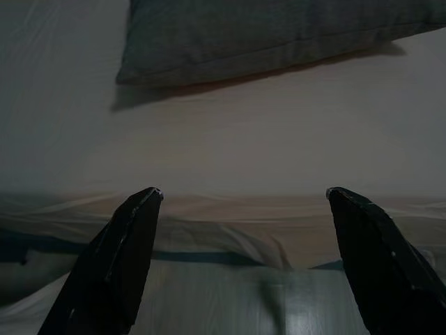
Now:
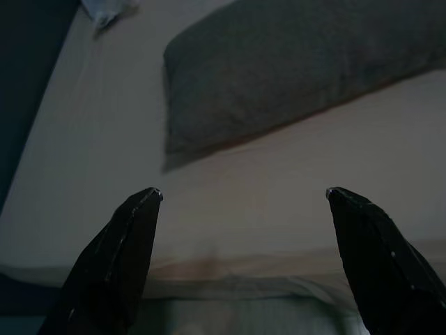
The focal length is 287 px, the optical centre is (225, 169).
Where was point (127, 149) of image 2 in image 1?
[74, 82]
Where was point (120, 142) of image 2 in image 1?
[68, 74]
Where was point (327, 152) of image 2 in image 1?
[275, 110]
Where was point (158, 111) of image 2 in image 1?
[114, 49]
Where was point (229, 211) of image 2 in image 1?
[173, 153]
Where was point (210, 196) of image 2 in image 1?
[156, 137]
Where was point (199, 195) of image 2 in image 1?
[145, 136]
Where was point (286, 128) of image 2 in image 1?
[241, 83]
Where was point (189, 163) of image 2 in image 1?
[139, 104]
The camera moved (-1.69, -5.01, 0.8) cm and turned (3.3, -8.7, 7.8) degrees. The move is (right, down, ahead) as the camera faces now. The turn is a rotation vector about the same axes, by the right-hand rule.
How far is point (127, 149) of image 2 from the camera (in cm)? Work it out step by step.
Match in image 1: (74, 82)
Lens distortion: small
With the camera's turn undone = (74, 82) rotated by (-3.3, 8.7, -7.8) degrees = (119, 121)
Shift in y = 121 − 149 = -28 px
Pixels from centre = 121 − 169 = -48 px
Depth = (focal length × move down − pixels from centre × move ahead) ÷ shift = (287 × (-5.01) − (-48) × 0.8) ÷ (-28) = (-1437.87 − (-38.4)) ÷ (-28) = -1399.47 ÷ (-28) = 50.0 cm
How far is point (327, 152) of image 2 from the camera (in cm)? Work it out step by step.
Match in image 1: (275, 110)
Lens distortion: small
With the camera's turn undone = (275, 110) rotated by (-3.3, 8.7, -7.8) degrees = (313, 116)
Shift in y = 116 − 152 = -36 px
Pixels from centre = 116 − 169 = -53 px
Depth = (focal length × move down − pixels from centre × move ahead) ÷ shift = (287 × (-5.01) − (-53) × 0.8) ÷ (-36) = (-1437.87 − (-42.4)) ÷ (-36) = -1395.47 ÷ (-36) = 38.8 cm
